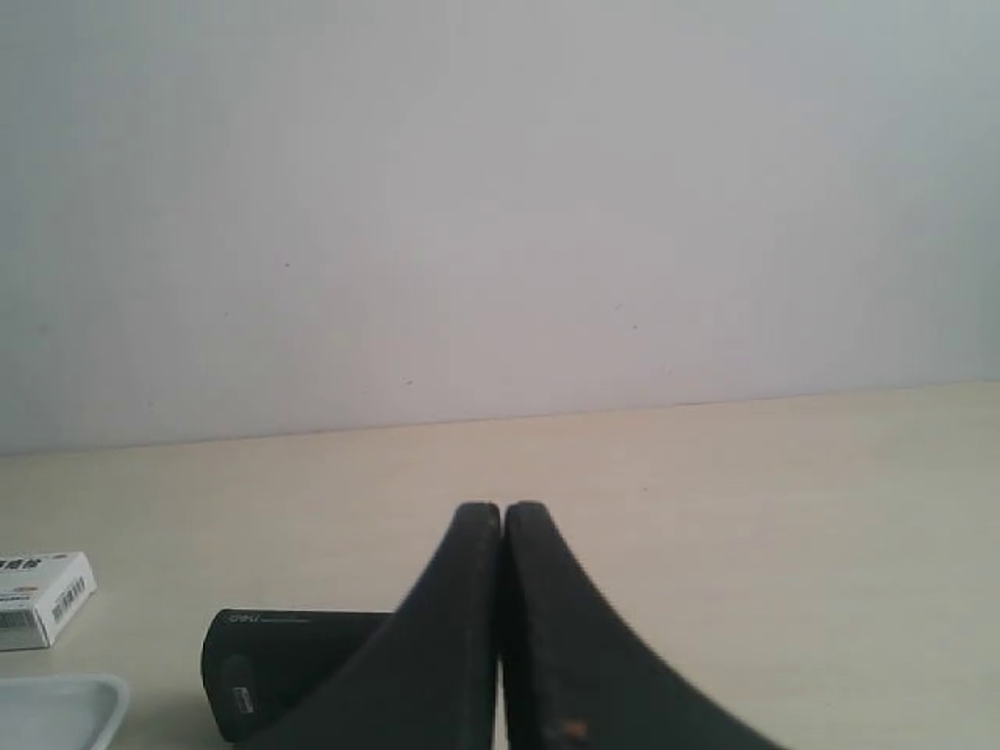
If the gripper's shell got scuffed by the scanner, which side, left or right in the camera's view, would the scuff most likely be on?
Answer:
left
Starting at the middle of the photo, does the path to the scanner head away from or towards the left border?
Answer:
towards
